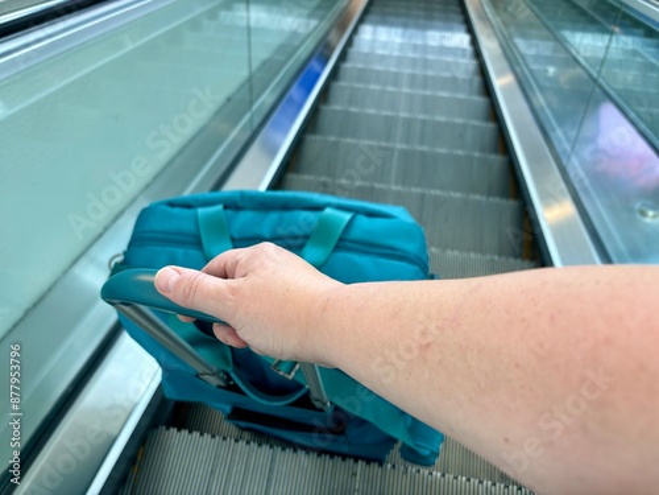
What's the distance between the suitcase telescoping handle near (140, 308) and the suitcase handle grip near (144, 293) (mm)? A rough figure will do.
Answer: 75
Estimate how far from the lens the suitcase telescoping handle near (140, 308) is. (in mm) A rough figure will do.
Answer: 675
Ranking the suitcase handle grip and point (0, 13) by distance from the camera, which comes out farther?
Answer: point (0, 13)
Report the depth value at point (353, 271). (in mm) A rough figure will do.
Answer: 810
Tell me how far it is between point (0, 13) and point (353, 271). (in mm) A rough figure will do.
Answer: 558
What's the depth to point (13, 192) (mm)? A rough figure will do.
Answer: 866
